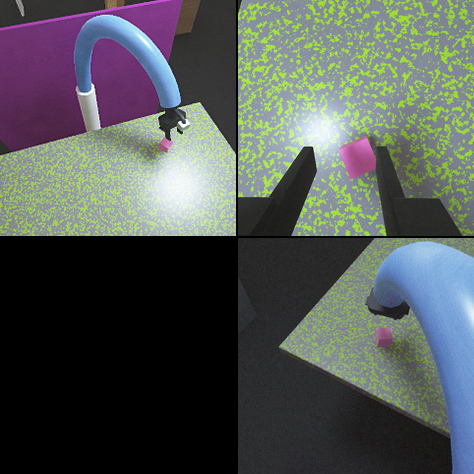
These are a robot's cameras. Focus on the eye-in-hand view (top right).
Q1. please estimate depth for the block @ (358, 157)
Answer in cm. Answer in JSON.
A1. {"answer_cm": 15.7}

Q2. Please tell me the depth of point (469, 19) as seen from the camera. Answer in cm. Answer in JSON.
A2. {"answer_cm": 20.7}

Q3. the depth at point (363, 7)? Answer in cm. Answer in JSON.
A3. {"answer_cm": 21.3}

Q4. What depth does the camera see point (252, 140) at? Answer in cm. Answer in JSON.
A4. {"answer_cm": 20.2}

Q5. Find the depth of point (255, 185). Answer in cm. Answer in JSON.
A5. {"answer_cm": 19.7}

